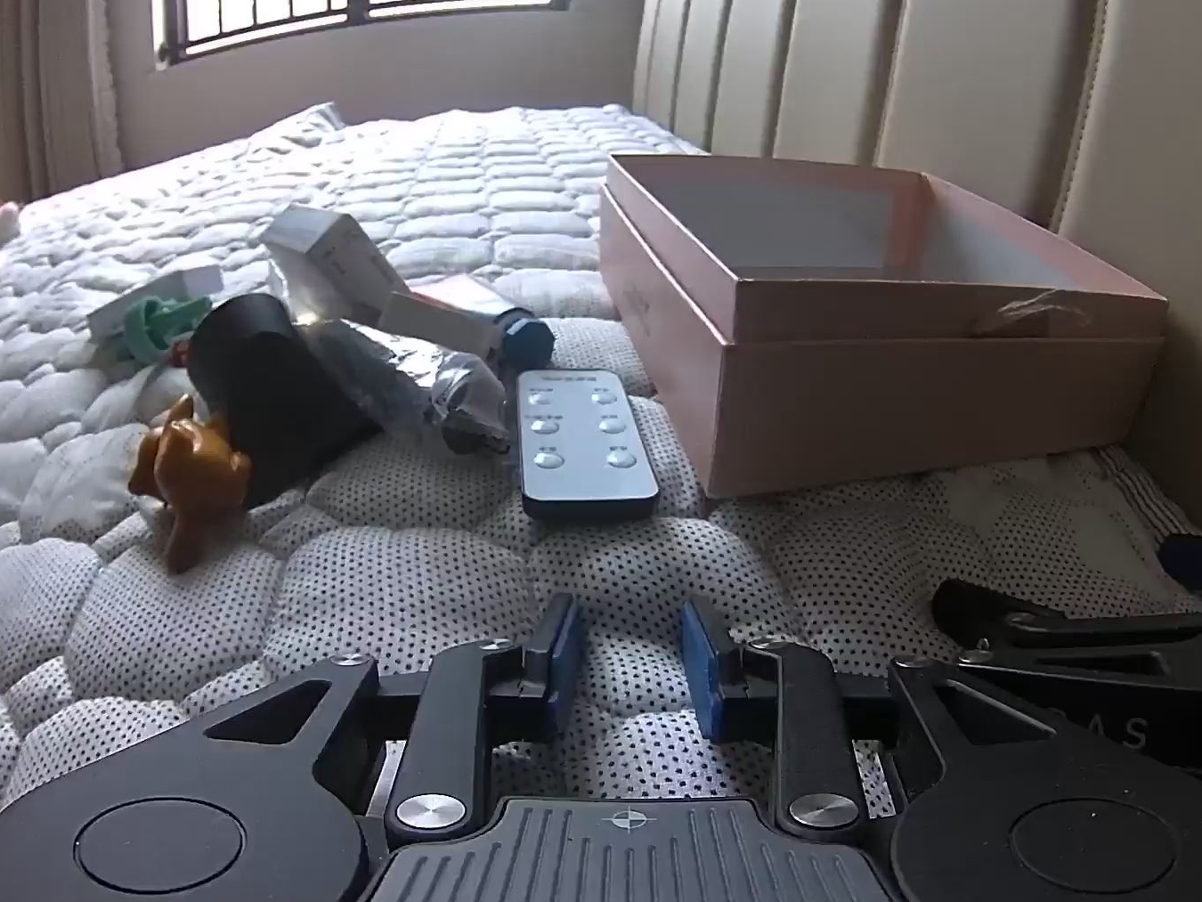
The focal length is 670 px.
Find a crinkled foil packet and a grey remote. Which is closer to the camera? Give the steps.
Crinkled foil packet: at (418, 377), depth ~ 19.5 cm
Grey remote: at (580, 439), depth ~ 21.6 cm
Compare the depths: 19.5 < 21.6
Closer to the camera: crinkled foil packet
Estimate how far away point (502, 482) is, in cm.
20.8
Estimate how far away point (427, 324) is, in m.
0.238
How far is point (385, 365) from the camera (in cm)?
19.8
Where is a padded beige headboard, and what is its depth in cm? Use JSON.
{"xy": [935, 48], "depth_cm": 33.8}
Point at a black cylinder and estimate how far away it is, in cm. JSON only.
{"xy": [277, 395], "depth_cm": 20.6}
